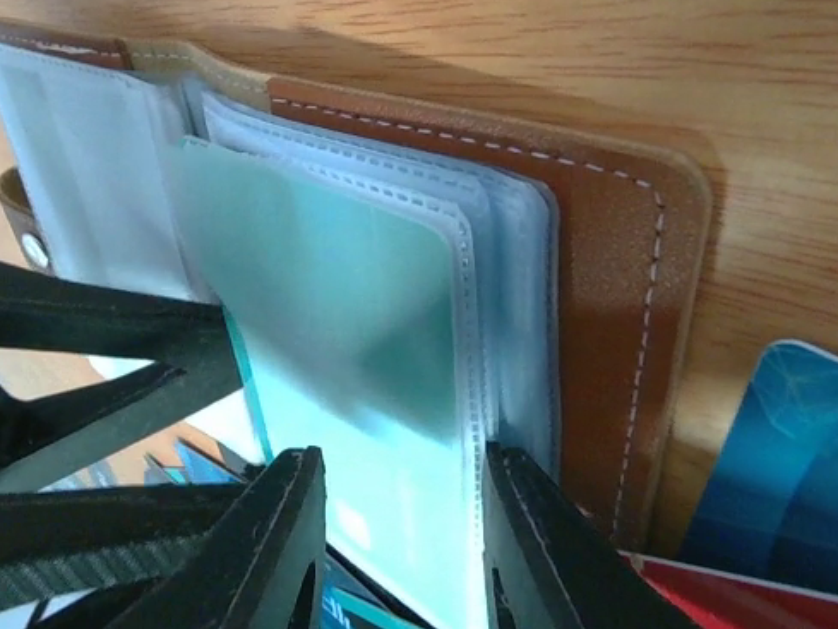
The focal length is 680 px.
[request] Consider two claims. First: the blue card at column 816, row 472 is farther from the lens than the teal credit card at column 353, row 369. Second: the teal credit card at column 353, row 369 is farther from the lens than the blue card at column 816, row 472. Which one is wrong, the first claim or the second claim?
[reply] the first claim
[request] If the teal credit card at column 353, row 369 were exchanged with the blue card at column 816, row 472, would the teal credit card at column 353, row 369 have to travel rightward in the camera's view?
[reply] yes
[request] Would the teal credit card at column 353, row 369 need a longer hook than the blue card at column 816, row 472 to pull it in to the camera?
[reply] yes
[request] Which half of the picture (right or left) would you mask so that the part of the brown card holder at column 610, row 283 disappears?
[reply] right
